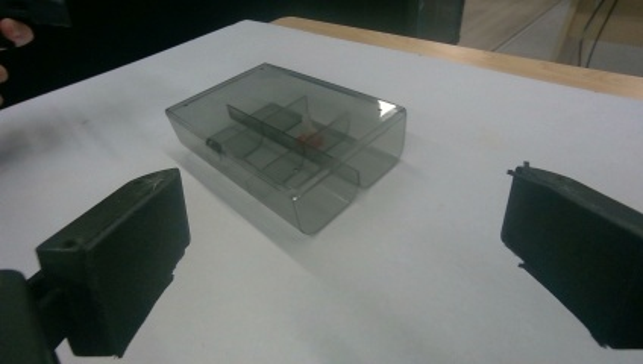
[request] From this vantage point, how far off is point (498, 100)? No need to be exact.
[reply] 0.34m
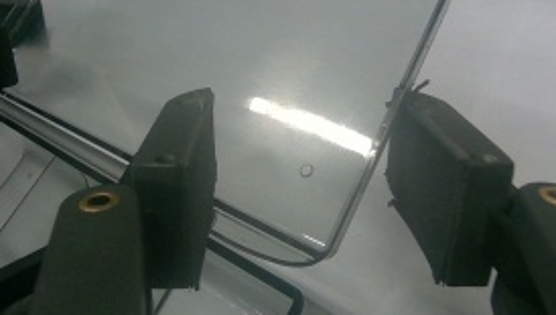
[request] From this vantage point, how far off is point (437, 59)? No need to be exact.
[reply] 0.15m
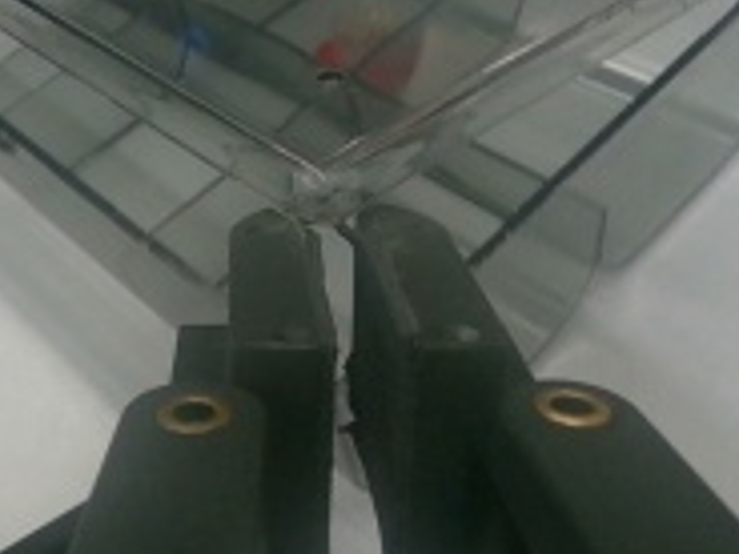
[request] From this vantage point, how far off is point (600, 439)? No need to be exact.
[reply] 0.07m
